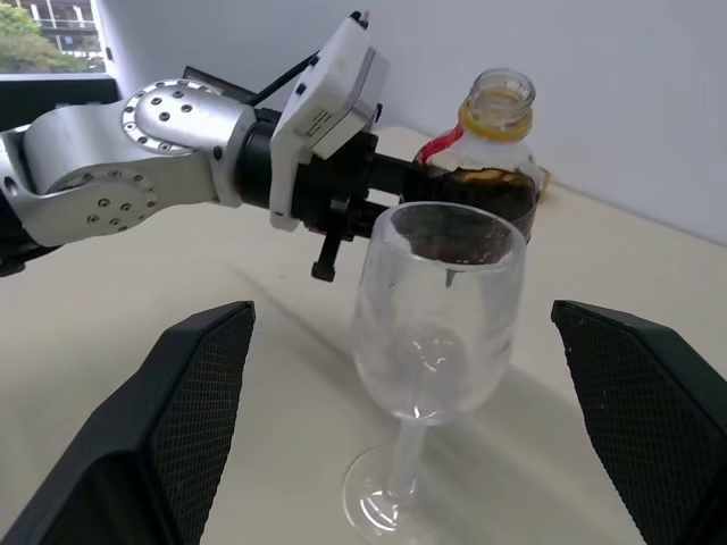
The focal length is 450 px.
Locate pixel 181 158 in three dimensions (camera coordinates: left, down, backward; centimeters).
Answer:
(9.0, -5.8, -22.8)

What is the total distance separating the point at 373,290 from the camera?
0.18 m

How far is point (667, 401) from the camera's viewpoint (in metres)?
0.07

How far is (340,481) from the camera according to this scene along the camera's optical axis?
27.0 cm

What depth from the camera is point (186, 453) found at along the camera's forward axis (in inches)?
2.62

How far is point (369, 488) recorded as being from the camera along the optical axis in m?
0.27

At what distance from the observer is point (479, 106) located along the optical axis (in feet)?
0.67

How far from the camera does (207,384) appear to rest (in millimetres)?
74

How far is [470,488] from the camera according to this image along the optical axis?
10.73 inches

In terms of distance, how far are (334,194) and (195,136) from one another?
77 millimetres

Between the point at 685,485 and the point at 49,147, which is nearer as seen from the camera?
the point at 685,485

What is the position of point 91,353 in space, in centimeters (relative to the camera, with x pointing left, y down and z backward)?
(20.2, 6.2, -33.8)

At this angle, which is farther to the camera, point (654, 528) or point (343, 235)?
point (343, 235)

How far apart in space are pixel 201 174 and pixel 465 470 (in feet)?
0.78

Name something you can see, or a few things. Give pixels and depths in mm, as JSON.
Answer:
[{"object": "drink", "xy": [489, 193], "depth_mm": 221}]

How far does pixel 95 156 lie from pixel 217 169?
0.06 m

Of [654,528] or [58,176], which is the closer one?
[654,528]

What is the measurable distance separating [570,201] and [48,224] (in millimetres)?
641
